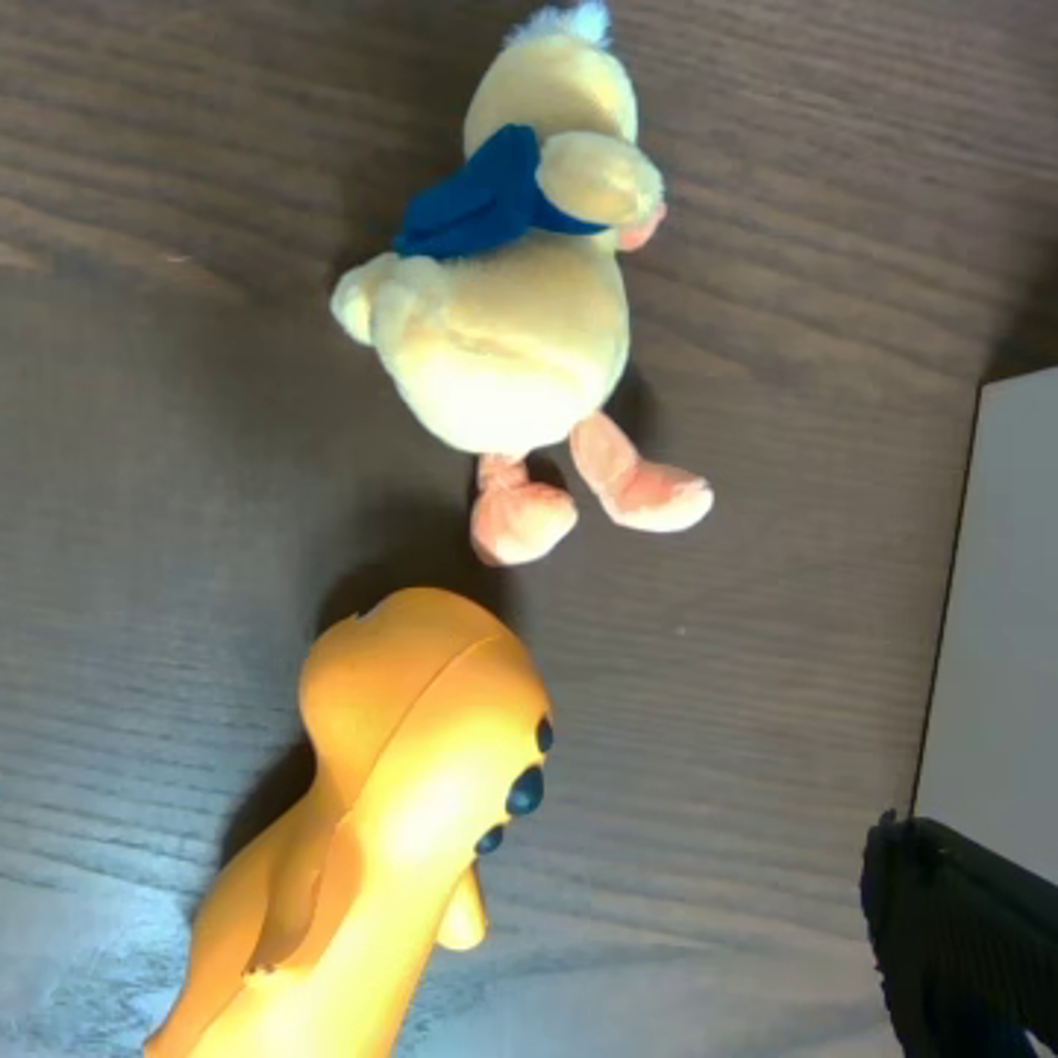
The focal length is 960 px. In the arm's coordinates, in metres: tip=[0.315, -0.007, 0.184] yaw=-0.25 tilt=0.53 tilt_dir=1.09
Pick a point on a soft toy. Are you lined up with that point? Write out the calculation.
Soft toy: at (492, 312)
Where the gripper would land: (329, 698)
Gap right in the image: about 0.037 m
Gap up in the image: about 0.096 m
Image right, in the arm's axes = (cos(yaw), sin(yaw)) = (cos(-0.25), sin(-0.25)) = (0.969, -0.247)
Image up, in the arm's axes = (-sin(yaw), cos(yaw)) = (0.247, 0.969)
Move = gap right * image right + gap up * image up = 0.037 * (0.969, -0.247) + 0.096 * (0.247, 0.969) = (0.060, 0.084) m
New position = tip + move = (0.315, -0.007) + (0.060, 0.084) = (0.375, 0.077) m
Distance to move = sqrt(0.060^2 + 0.084^2) = 0.103 m
Lined up (within 0.02 m)? 0.103 >= 0.02, so no
